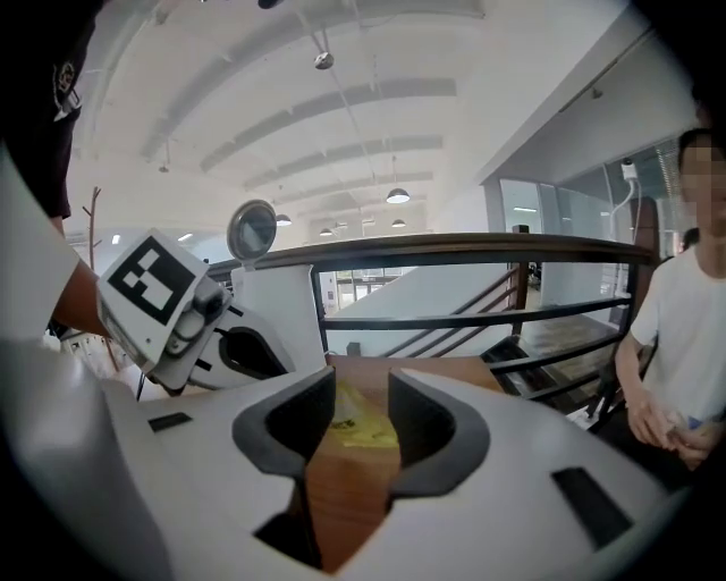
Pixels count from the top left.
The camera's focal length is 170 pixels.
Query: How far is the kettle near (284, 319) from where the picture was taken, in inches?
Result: Depth: 10.8 in.
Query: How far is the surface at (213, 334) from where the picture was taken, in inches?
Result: Depth: 4.8 in.
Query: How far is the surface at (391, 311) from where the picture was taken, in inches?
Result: Depth: 82.2 in.
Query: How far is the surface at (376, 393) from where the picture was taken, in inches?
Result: Depth: 11.0 in.
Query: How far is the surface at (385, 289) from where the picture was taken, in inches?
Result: Depth: 81.6 in.
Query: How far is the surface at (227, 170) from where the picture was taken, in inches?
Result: Depth: 125.7 in.
